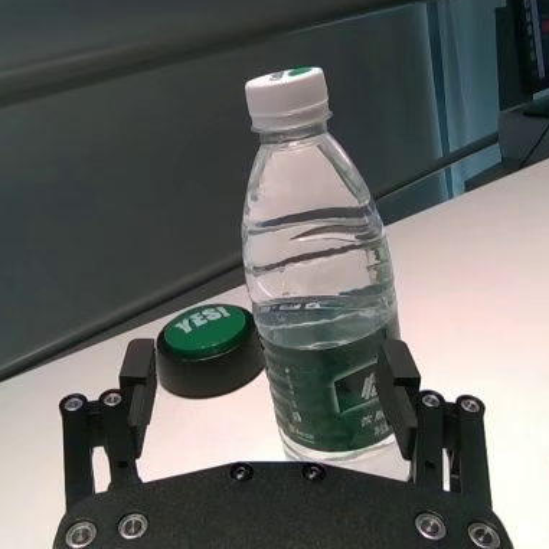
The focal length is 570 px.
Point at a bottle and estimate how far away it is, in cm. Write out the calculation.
Position in the image: (314, 239)
Endpoints: (285, 71), (349, 459)
Size in pixels = √((349 - 285)² + (459 - 71)²) = 393 px
Physical size ≈ 17.0 cm
Depth = focal length · physical size / size in pixels = 570 · 17.0 / 393 = 24.7 cm
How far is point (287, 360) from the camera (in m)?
0.24
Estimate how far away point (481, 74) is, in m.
1.45
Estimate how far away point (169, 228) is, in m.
1.07
